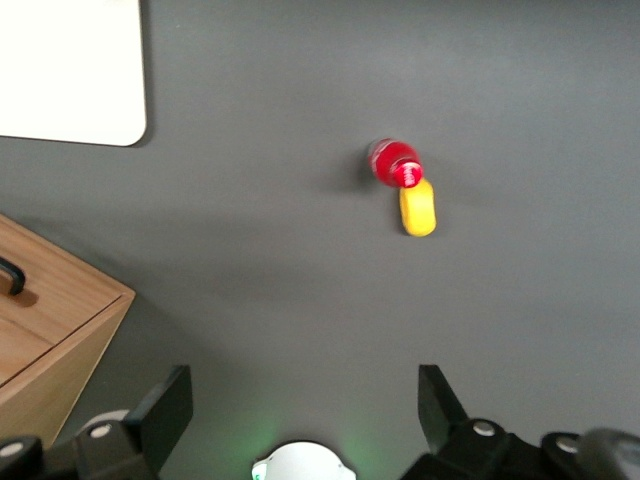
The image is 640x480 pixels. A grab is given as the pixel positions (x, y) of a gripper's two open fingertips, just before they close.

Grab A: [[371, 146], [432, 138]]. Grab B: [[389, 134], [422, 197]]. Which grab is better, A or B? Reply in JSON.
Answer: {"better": "B", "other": "misses"}

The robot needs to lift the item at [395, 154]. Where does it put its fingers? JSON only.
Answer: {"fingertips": [[366, 180], [437, 157]]}

